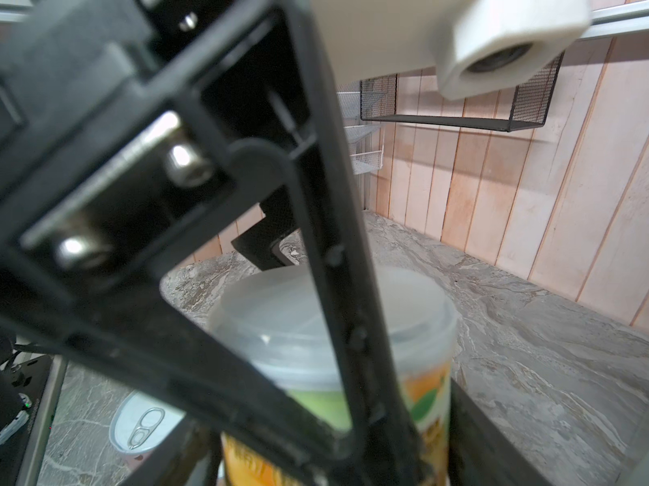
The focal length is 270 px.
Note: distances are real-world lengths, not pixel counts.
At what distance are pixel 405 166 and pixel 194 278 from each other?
0.578 meters

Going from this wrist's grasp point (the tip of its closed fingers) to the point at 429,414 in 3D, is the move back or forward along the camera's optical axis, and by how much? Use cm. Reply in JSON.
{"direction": "back", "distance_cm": 3.2}

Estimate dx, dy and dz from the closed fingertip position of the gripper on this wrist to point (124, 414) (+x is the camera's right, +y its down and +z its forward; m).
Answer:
(-0.189, 0.104, 0.167)

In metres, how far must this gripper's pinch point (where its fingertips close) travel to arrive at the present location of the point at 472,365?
0.338

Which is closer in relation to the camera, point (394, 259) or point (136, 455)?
point (136, 455)

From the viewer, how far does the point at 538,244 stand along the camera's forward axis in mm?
506

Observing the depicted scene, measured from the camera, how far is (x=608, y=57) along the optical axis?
37.6cm

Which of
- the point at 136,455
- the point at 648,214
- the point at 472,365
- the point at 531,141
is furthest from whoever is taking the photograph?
the point at 531,141

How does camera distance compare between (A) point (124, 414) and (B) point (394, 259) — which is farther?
(B) point (394, 259)

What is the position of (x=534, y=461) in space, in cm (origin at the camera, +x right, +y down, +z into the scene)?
(20.2, 19.6, 26.1)

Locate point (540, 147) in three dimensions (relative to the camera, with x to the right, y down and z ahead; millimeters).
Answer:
(380, -159, 468)

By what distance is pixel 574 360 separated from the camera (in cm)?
35.2

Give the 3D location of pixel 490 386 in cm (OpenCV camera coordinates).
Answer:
(20.0, 16.3, 32.7)

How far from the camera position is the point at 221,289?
1.727ft

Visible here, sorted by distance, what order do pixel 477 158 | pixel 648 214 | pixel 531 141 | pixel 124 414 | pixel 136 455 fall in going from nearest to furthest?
pixel 136 455 → pixel 124 414 → pixel 648 214 → pixel 531 141 → pixel 477 158

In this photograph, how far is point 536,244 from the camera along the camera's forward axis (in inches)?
20.04

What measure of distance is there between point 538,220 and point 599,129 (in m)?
0.155

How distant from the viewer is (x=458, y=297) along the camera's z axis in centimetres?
47.2

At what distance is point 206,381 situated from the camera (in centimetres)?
4.6

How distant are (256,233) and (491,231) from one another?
59.0 cm

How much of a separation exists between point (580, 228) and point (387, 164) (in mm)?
460

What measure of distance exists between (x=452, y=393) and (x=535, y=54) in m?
0.093

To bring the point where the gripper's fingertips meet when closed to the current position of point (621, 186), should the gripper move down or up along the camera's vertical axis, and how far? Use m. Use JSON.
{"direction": "up", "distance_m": 0.128}

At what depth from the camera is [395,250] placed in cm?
61.9

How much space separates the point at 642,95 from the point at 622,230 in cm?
17.8

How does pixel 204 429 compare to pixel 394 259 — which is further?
pixel 394 259

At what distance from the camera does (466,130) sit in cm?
57.0
